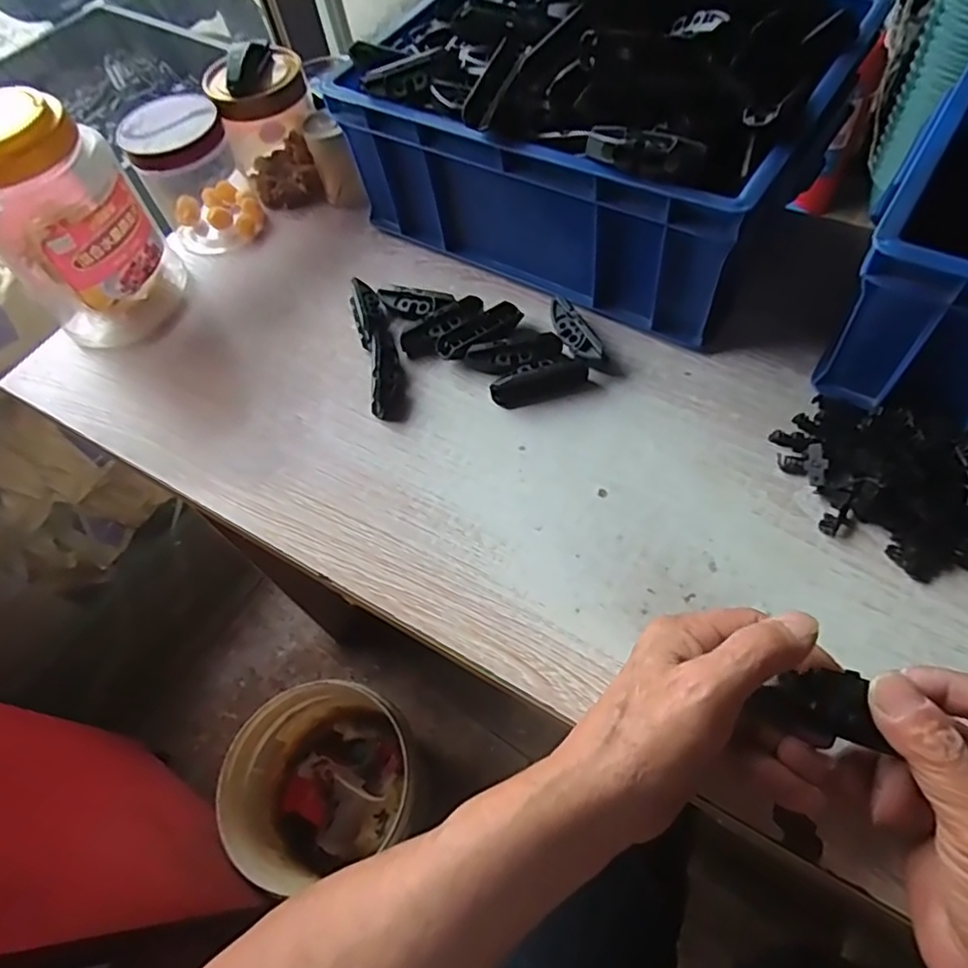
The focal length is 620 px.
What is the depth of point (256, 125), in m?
0.534
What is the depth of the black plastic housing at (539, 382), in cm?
45.9
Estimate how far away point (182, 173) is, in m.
0.523
